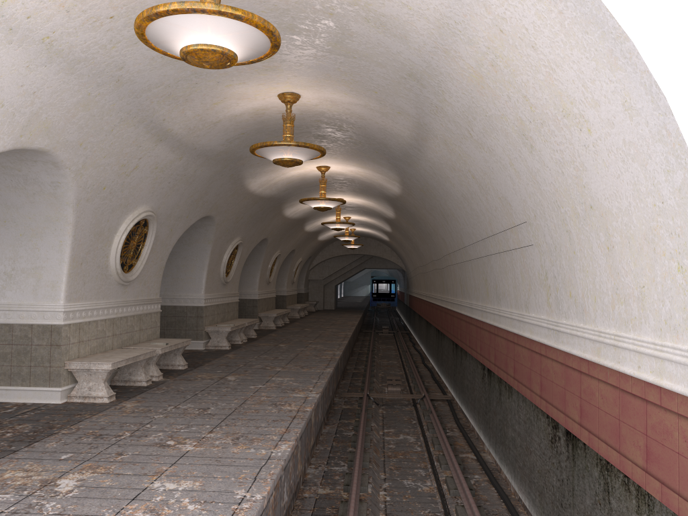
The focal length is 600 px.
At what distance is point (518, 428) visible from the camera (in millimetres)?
7419

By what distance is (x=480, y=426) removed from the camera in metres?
10.2

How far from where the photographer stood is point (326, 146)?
10.8 m

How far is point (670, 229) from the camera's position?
10.5 feet

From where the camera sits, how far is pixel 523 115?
4.63 meters

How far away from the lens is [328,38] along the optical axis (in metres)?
5.86

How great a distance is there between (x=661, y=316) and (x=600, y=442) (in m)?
1.42

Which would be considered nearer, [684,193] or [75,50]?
[684,193]

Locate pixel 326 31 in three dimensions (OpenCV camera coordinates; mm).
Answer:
(-164, -2165, 5706)

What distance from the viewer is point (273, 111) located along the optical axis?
8556 millimetres

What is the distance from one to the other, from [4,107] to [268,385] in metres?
5.20

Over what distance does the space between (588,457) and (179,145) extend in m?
6.42

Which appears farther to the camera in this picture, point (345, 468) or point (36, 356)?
point (345, 468)

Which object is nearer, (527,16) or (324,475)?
(527,16)

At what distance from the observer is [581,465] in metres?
5.12

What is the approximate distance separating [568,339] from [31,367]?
6289mm

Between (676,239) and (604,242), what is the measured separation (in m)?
0.99

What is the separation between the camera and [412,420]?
38.3ft

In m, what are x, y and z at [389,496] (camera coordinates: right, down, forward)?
(0.57, 3.01, 7.51)

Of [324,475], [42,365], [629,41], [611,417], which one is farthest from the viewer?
[324,475]

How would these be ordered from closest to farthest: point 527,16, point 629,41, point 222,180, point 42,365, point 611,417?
point 629,41 → point 527,16 → point 611,417 → point 42,365 → point 222,180

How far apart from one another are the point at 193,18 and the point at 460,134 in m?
3.43

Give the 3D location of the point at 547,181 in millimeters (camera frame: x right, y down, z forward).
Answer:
(1676, -632, 4898)
